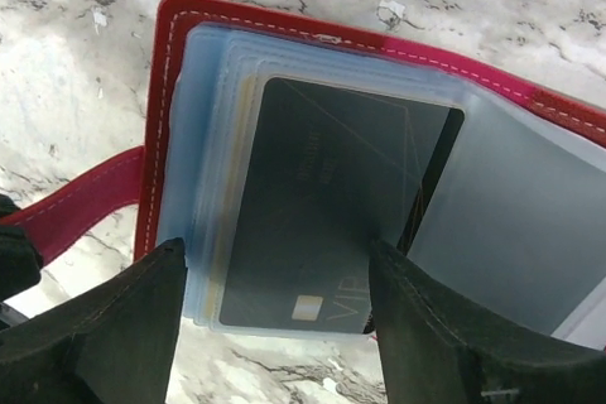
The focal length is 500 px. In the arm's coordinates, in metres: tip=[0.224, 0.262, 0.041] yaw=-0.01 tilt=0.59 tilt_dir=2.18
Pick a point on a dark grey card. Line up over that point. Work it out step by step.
Dark grey card: at (337, 172)
Where the gripper would land: (277, 251)
Gap right in the picture: about 0.017 m
Gap up in the picture: about 0.026 m
Picture right, in the arm's axes = (cos(yaw), sin(yaw)) = (cos(-0.01), sin(-0.01)) = (1.000, -0.010)
Picture up, in the arm's axes = (-sin(yaw), cos(yaw)) = (0.010, 1.000)
Move = gap right * picture right + gap up * picture up = 0.017 * (1.000, -0.010) + 0.026 * (0.010, 1.000) = (0.017, 0.026) m
Target = tip + move = (0.224, 0.262) + (0.017, 0.026) = (0.241, 0.288) m
Distance to move = sqrt(0.017^2 + 0.026^2) = 0.031 m
Lined up before moving (within 0.02 m)? 0.031 >= 0.02, so no
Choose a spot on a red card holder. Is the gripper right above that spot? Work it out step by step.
Red card holder: at (57, 221)
Where the gripper would land: (277, 251)
Gap right in the picture: about -0.038 m
Gap up in the picture: about 0.024 m
Picture right, in the arm's axes = (cos(yaw), sin(yaw)) = (cos(-0.01), sin(-0.01)) = (1.000, -0.010)
Picture up, in the arm's axes = (-sin(yaw), cos(yaw)) = (0.010, 1.000)
Move = gap right * picture right + gap up * picture up = -0.038 * (1.000, -0.010) + 0.024 * (0.010, 1.000) = (-0.038, 0.024) m
Target = tip + move = (0.224, 0.262) + (-0.038, 0.024) = (0.186, 0.286) m
Distance to move = sqrt((-0.038)^2 + 0.024^2) = 0.045 m
Lined up (within 0.02 m)? 0.045 >= 0.02, so no
